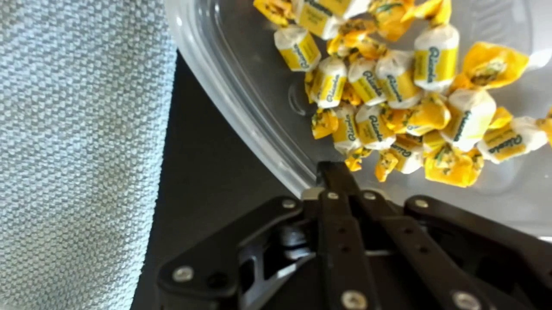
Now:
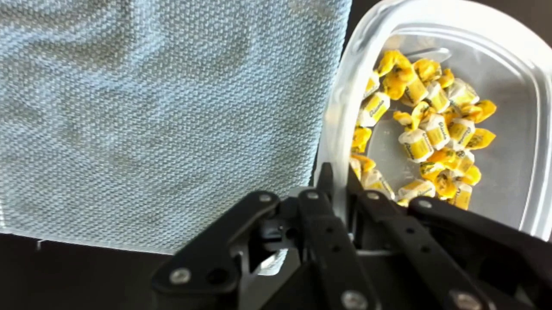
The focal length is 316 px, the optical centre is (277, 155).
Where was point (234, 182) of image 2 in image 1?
[40, 206]
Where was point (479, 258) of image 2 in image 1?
on the gripper
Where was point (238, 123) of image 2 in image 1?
[30, 119]
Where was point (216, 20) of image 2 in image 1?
out of view
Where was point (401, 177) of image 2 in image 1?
hidden
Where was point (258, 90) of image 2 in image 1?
[53, 68]
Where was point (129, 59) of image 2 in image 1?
out of view
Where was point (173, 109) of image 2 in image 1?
out of view
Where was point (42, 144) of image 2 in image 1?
out of view
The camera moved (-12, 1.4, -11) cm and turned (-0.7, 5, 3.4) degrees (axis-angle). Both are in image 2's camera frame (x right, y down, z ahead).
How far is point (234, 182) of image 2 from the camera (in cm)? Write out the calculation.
Same point in image 1: (40, 206)
Lens distortion: small
With the camera's turn undone = (40, 206) rotated by (0.7, -5, -3.4) degrees = (-2, 221)
Shift in x = -2 - 234 = -236 px
Pixels from centre = -2 - 277 = -279 px
Depth = (focal length * move right - pixels from centre * move ahead) / shift = (316 * (-12) - (-279) * (-11)) / (-236) = (-3792 - 3069) / (-236) = -6861 / (-236) = 29.1 cm
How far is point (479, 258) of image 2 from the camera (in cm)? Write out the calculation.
Same point in image 1: it moves with the camera, so can't triangulate
Estimated depth ≈ 10.5 cm
